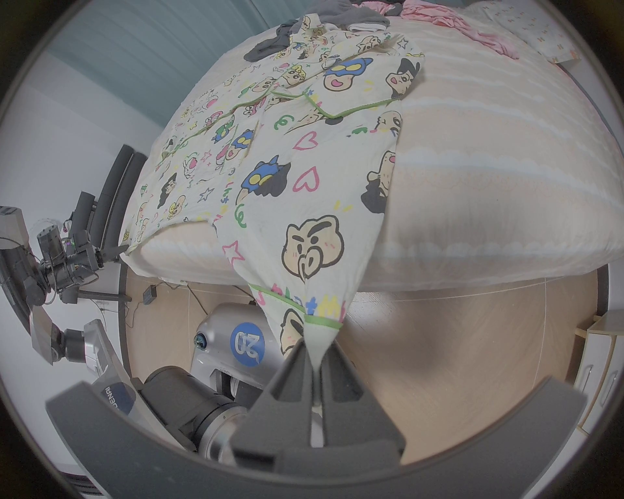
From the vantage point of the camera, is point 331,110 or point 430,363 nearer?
point 331,110

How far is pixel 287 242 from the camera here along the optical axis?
0.118m

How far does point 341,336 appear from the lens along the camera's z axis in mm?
489

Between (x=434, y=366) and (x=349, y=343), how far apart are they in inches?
10.88

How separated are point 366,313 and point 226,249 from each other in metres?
0.460

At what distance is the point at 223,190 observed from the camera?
0.161 meters

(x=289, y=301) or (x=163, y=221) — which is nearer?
(x=289, y=301)

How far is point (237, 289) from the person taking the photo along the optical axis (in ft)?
2.192

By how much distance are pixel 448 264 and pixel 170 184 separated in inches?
16.68

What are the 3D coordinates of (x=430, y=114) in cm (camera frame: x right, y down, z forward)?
(11.4, -13.0, 11.2)

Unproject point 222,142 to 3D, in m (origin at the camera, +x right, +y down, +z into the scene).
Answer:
(-0.133, -0.159, 0.205)

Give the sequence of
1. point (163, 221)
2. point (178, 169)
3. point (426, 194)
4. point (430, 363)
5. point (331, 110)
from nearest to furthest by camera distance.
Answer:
1. point (426, 194)
2. point (331, 110)
3. point (163, 221)
4. point (178, 169)
5. point (430, 363)

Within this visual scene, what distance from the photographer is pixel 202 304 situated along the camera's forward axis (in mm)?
718

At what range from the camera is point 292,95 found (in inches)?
6.24

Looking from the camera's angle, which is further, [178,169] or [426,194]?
[178,169]

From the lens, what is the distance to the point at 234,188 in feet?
0.503

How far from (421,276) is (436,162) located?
105mm

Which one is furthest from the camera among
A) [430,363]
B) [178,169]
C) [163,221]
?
[430,363]

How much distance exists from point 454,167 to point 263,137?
18.9 cm

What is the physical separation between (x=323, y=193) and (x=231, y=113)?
263 millimetres

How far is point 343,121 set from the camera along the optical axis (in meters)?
0.125

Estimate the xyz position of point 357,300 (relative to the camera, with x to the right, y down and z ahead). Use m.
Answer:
(0.142, 0.153, 0.495)

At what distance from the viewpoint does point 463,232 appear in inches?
3.95
